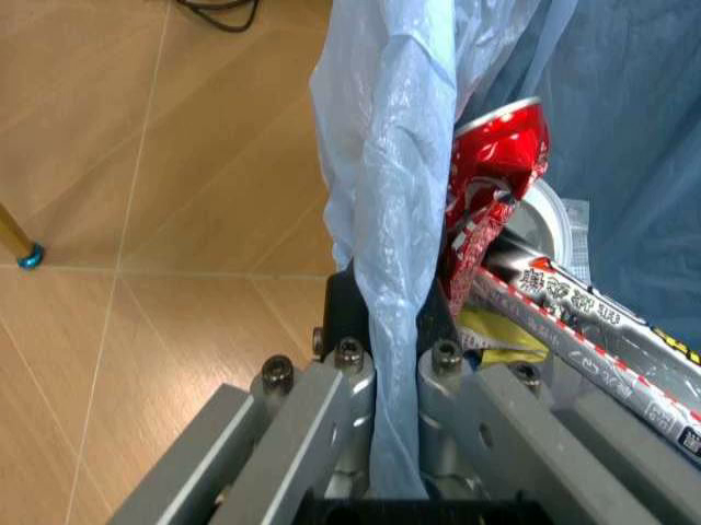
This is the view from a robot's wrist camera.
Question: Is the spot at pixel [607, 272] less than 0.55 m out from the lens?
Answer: yes

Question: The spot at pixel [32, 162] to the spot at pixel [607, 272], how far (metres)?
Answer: 0.781 m

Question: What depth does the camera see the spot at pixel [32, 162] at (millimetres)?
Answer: 581 mm

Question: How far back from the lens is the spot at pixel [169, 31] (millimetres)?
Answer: 686 mm

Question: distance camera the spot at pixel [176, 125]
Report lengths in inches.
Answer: 24.8 in

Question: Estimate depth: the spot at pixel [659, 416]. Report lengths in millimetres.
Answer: 129 mm

